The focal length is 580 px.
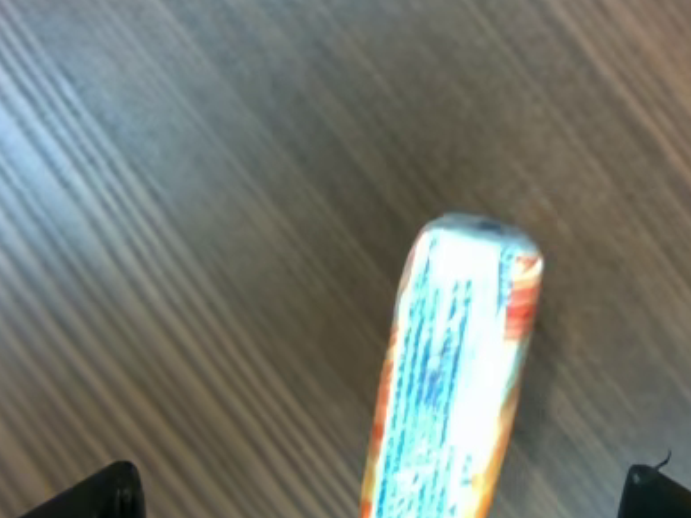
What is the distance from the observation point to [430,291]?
11.1 centimetres

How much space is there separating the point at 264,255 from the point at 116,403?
2.84 inches

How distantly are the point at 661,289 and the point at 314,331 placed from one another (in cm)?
9.9

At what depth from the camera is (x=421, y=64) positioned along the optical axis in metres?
0.159

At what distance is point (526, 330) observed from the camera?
110 mm

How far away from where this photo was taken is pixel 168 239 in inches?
7.13

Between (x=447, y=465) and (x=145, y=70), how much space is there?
0.140 metres

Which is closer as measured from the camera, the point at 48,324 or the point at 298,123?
the point at 298,123

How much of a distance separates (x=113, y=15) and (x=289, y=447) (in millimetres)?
140

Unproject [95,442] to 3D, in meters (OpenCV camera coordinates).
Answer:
(-0.083, 0.061, 0.196)

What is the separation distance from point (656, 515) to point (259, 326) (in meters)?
0.124

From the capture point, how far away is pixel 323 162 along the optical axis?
168mm

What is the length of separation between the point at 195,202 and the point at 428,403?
0.100m

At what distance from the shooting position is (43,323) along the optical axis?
0.194 metres

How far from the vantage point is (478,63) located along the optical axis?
0.156 meters

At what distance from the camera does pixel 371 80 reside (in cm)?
16.2

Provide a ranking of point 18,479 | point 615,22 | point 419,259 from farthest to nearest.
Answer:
point 18,479, point 615,22, point 419,259

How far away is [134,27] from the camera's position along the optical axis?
0.175 metres

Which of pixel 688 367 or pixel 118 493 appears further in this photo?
pixel 688 367

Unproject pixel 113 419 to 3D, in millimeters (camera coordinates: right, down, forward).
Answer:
(-76, 53, 193)

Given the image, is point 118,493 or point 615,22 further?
point 615,22

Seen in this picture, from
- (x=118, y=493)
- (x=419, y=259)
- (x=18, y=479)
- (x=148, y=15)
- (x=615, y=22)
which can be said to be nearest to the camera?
(x=118, y=493)

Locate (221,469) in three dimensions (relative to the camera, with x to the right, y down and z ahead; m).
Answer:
(-0.040, 0.068, 0.187)
